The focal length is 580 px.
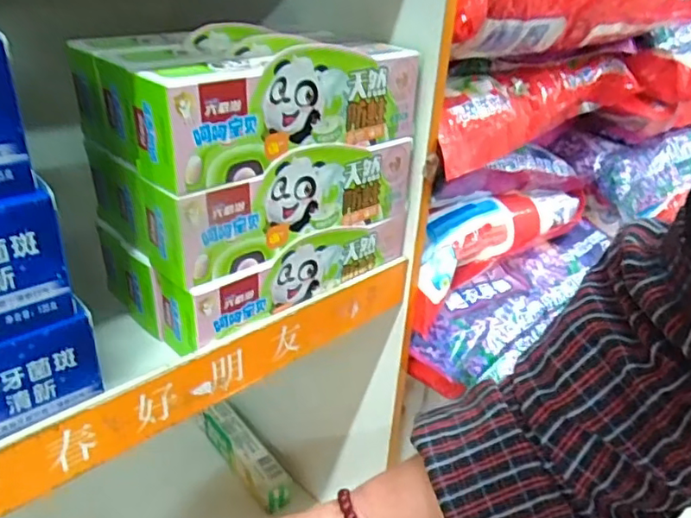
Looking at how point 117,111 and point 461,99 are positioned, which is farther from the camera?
point 461,99

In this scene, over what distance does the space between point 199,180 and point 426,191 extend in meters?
0.16

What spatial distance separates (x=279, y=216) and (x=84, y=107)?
123 mm

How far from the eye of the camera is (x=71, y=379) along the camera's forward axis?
0.844 ft

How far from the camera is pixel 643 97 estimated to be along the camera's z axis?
0.53 metres

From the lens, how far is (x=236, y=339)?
0.31m

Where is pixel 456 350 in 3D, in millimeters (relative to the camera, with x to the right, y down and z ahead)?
(79, 65, 417)

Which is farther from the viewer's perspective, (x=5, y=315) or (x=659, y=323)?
(x=659, y=323)

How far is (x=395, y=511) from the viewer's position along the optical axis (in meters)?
0.34

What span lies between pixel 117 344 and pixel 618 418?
0.27m

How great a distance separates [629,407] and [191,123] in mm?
249

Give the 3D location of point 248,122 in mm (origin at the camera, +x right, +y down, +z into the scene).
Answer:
(-44, -63, 268)

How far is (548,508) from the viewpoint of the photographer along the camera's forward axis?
0.30m

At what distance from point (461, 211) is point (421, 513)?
0.21 metres

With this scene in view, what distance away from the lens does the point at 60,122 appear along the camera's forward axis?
0.48 m

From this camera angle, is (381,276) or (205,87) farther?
(381,276)

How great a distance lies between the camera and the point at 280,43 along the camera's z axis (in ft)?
1.01

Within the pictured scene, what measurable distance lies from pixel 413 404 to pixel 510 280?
0.13 metres

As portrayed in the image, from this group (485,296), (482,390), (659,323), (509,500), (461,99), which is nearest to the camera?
(659,323)

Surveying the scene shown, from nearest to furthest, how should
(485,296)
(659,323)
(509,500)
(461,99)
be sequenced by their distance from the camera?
(659,323) < (509,500) < (461,99) < (485,296)

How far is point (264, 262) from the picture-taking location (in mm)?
307

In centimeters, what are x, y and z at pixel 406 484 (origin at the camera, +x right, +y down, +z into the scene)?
(3.6, 13.4, 34.7)

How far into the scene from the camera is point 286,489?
572 millimetres
